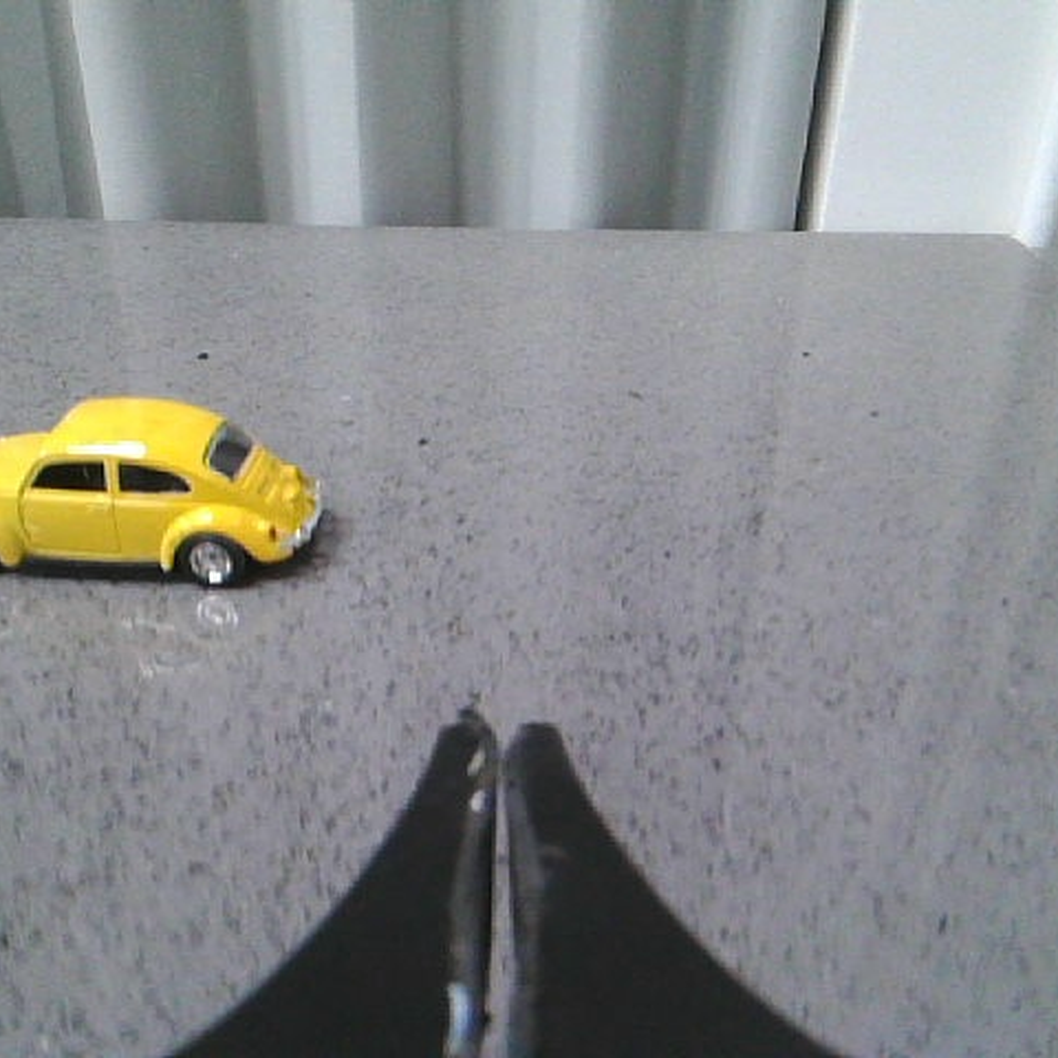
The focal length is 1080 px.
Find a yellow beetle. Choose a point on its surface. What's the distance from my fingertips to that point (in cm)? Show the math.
Where the fingertips would meet: at (506, 798), depth ≈ 11.7 cm
Yellow beetle: at (142, 479), depth ≈ 29.0 cm
Forward = object depth − fingertip depth = 29.0 − 11.7 = 17.3 cm
Right of the fingertips ≈ -9.7 cm
Down from the fingertips ≈ -3.9 cm
Straight-line distance = √(forward² + right² + down²) = √(17.3² + (-9.7)² + (-3.9)²) = 20.2 cm
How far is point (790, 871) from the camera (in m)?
0.214
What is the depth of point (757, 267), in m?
0.568
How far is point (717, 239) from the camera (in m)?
0.620
